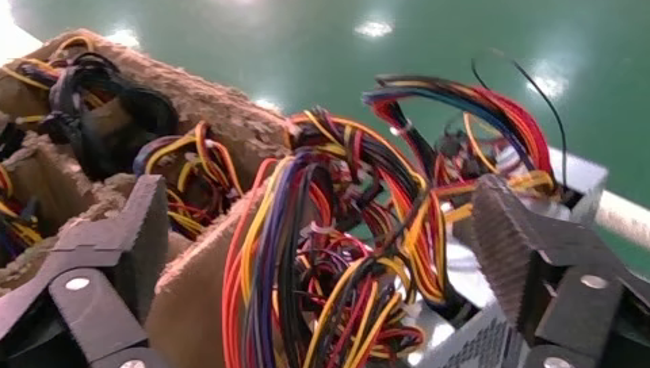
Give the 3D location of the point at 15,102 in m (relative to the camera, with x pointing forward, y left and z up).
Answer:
(0.448, 0.246, 0.065)

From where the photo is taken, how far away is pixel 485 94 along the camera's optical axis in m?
0.358

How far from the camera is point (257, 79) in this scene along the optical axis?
6.457 feet

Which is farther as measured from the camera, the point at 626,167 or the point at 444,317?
the point at 626,167

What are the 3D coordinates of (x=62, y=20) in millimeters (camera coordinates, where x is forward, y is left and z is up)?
(2208, 1021, 635)

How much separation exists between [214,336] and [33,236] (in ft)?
0.405

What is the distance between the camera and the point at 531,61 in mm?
2023

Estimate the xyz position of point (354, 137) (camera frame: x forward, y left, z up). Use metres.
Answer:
(0.303, -0.014, 0.024)

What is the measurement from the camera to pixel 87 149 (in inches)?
14.77

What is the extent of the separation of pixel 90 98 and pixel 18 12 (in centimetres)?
217.4

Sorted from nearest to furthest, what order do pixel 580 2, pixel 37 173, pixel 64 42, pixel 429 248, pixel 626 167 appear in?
pixel 429 248 < pixel 37 173 < pixel 64 42 < pixel 626 167 < pixel 580 2

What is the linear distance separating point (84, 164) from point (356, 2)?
209.1cm

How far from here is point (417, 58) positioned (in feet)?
6.721

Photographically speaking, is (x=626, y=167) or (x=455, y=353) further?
(x=626, y=167)

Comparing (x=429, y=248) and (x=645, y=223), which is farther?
(x=645, y=223)

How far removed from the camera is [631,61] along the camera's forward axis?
2.018 meters

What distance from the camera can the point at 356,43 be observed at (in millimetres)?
2114

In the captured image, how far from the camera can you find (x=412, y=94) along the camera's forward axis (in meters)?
0.370

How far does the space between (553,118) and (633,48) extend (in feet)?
1.717

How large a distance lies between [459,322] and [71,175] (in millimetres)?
264

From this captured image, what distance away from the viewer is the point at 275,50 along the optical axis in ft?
6.843

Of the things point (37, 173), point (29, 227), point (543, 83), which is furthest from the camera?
point (543, 83)

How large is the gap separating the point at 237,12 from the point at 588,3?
4.387ft
